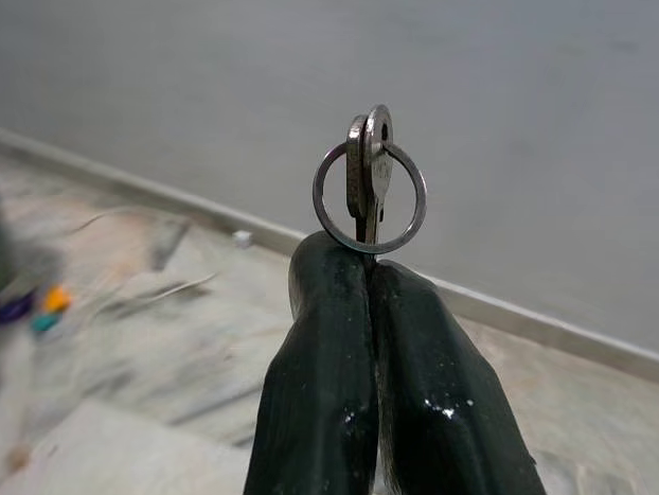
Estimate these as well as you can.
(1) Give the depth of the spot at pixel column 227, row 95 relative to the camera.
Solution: Around 0.864 meters.
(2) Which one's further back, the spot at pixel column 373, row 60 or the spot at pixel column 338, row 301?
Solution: The spot at pixel column 373, row 60.
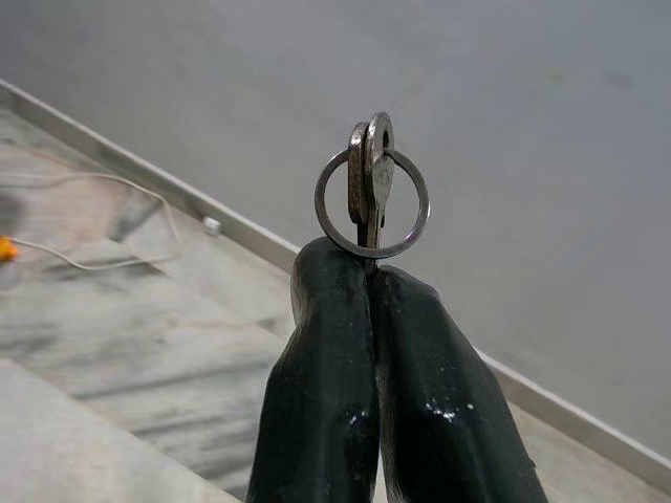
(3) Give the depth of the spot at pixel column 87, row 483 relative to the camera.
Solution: Around 0.675 meters.
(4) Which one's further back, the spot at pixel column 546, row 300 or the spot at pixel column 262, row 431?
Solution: The spot at pixel column 546, row 300.
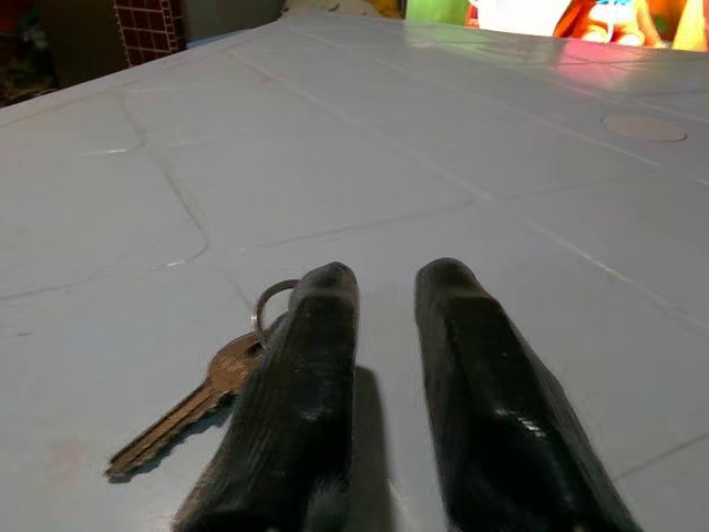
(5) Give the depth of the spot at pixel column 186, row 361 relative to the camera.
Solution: Around 0.115 meters.
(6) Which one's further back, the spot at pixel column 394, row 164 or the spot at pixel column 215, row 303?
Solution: The spot at pixel column 394, row 164.
